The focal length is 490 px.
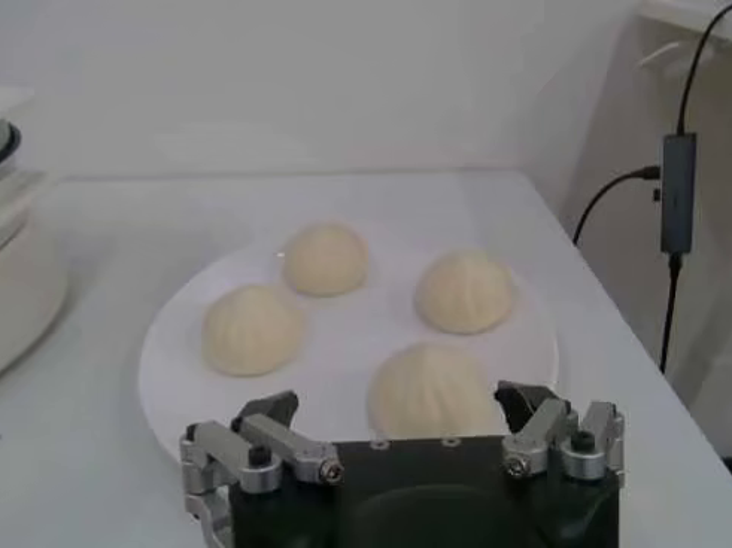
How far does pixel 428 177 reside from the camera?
2.209 ft

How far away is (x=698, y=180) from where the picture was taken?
570 millimetres

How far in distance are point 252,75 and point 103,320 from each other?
360 millimetres

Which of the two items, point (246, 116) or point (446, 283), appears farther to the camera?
point (246, 116)

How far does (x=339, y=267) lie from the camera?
459mm

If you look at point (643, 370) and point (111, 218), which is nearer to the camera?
point (643, 370)

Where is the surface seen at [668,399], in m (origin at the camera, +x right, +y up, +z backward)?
(0.215, -0.089, -0.341)

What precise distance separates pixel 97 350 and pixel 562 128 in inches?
23.74

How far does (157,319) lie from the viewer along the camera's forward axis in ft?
1.306

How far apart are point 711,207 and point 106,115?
77.4 cm

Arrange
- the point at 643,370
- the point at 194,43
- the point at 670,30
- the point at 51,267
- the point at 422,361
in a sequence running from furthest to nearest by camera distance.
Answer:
the point at 194,43 → the point at 670,30 → the point at 51,267 → the point at 643,370 → the point at 422,361

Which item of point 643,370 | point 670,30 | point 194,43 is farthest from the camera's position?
point 194,43

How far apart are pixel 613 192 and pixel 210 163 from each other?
561 millimetres

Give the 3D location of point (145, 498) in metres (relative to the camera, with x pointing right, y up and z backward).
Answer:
(-0.130, -0.132, -0.286)

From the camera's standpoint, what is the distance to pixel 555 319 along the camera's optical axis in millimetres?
419

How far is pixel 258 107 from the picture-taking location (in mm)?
649

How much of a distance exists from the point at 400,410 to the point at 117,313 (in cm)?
28.0

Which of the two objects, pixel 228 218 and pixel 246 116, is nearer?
pixel 228 218

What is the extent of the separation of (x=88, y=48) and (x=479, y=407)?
2.048 feet

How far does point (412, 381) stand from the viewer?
1.058 ft

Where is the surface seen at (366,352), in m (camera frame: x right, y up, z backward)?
(0.000, -0.062, -0.387)

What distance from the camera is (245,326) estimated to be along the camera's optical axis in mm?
383

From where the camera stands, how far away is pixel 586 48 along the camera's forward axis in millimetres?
596
